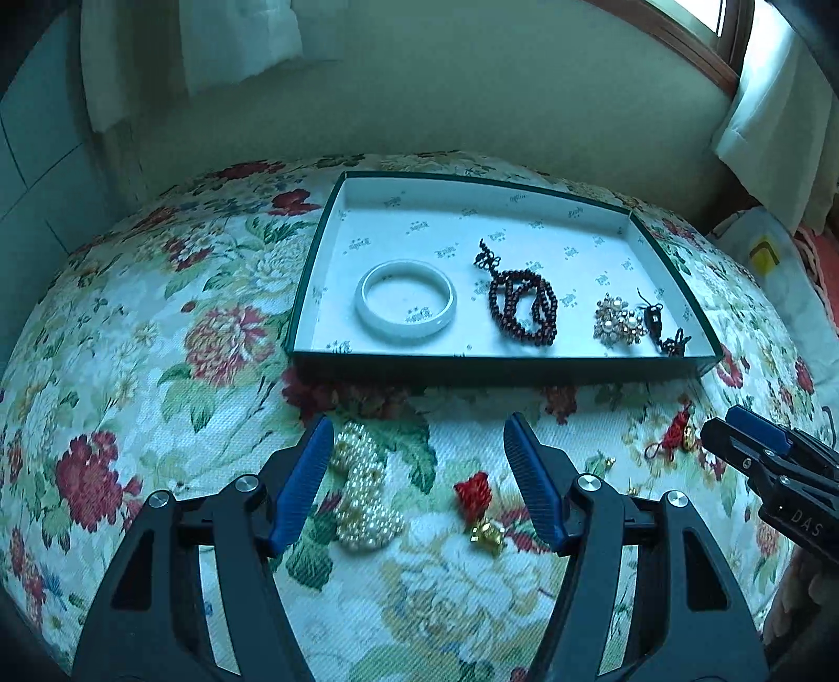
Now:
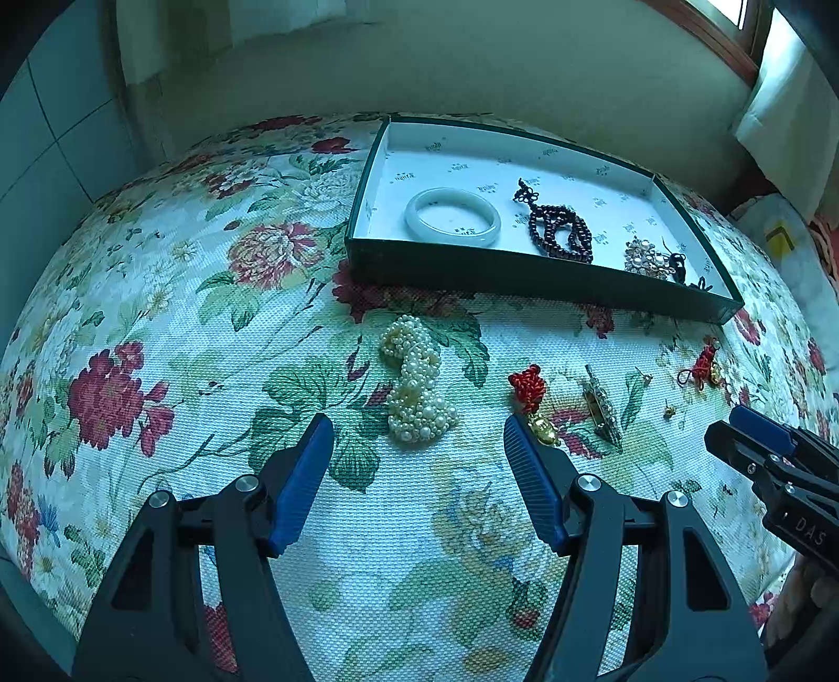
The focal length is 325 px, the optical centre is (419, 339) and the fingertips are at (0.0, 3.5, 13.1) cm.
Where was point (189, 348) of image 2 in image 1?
[156, 446]
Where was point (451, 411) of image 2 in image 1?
[396, 522]
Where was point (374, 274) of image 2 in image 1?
[319, 377]
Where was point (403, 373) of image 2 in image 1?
[347, 489]
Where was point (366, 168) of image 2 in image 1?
[314, 244]
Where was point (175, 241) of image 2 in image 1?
[138, 320]
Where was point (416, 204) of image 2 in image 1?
[368, 283]
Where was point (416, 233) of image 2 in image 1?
[366, 322]
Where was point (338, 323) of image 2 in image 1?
[288, 428]
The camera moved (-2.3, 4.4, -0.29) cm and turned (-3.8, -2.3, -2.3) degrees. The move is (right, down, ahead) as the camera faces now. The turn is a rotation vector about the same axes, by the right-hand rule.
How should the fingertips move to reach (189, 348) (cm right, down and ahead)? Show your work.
Match in image 1: (156, 446)
Lens distortion: too large to triangulate
Depth by eye: about 15.5 cm
Right of the camera: about -13.5 cm
Down from the camera: about 0.6 cm
From the fingertips = (right, down, depth) - fingertips = (-13.5, 0.6, 15.5) - (0.0, 3.5, 13.1) = (-13.5, -2.9, 2.4) cm
Is that point where the fingertips would close? no
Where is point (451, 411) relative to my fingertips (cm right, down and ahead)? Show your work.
Match in image 1: (396, 522)
Lens distortion: too large to triangulate
Depth by eye: about 14.3 cm
Right of the camera = (x - centre x) * depth / focal length = (451 - 419) * 14.3 / 325 = 1.4 cm
Down from the camera = (y - centre y) * depth / focal length = (411 - 339) * 14.3 / 325 = 3.2 cm
From the fingertips = (right, down, depth) - fingertips = (1.4, 3.2, 14.3) - (0.0, 3.5, 13.1) = (1.4, -0.3, 1.2) cm
Is that point where the fingertips would close? maybe
